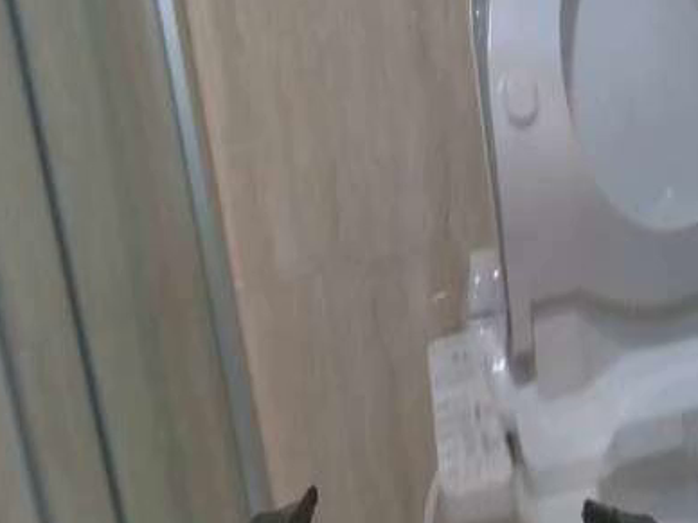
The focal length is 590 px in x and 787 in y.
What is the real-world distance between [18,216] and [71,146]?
0.095 m

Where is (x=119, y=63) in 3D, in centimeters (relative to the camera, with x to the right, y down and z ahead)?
(-29.2, -18.8, 81.8)

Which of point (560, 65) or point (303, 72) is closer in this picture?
point (560, 65)

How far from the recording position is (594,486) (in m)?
0.562

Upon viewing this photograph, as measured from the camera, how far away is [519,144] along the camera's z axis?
23.81 inches

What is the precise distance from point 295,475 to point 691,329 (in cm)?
65.3

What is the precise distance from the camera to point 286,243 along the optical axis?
100.8cm

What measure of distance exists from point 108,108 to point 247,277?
32.3cm

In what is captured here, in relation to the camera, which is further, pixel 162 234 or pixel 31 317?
pixel 162 234

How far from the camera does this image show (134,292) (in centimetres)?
77.4

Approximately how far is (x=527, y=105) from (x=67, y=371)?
19.82 inches

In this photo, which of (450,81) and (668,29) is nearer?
(668,29)

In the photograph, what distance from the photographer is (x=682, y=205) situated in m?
0.640

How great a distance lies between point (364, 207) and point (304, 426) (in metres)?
0.296

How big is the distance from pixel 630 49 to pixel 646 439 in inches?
13.27

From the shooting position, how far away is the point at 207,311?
960 millimetres

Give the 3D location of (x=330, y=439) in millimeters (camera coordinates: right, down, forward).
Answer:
(-33, 228, 994)

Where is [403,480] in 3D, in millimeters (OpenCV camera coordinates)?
(92, 283, 985)

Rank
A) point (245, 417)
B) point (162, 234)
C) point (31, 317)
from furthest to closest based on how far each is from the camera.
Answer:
point (245, 417), point (162, 234), point (31, 317)

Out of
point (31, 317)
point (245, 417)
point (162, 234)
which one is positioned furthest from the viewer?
point (245, 417)

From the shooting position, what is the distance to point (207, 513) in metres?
0.914

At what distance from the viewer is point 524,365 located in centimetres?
64.2

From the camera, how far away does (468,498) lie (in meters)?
0.473
